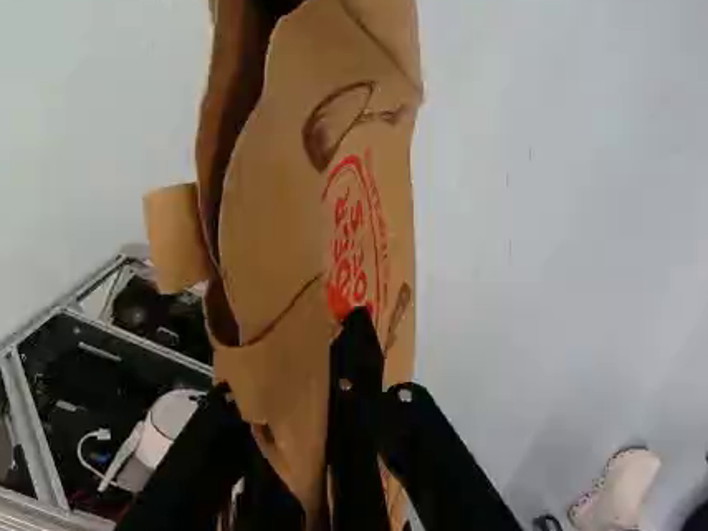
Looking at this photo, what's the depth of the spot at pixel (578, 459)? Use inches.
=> 43.9 inches
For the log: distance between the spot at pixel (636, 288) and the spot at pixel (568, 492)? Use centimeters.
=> 58.7 centimeters
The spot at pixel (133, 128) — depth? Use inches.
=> 27.6 inches
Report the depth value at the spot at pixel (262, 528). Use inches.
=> 3.6 inches
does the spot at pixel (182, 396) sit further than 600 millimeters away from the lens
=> No
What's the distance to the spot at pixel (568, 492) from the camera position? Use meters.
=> 1.151 meters
